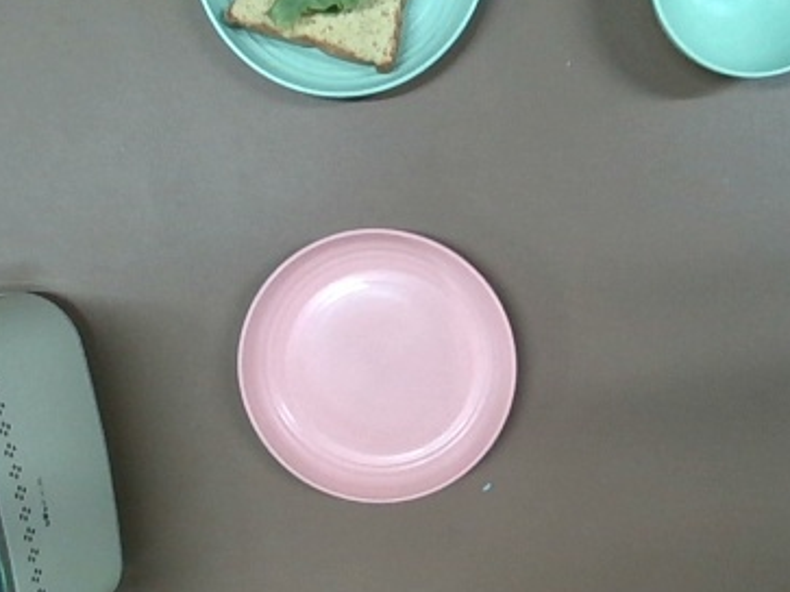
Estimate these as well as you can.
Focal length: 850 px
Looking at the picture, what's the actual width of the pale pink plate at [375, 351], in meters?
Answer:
0.197 m
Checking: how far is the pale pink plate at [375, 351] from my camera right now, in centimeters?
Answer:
61.9 cm
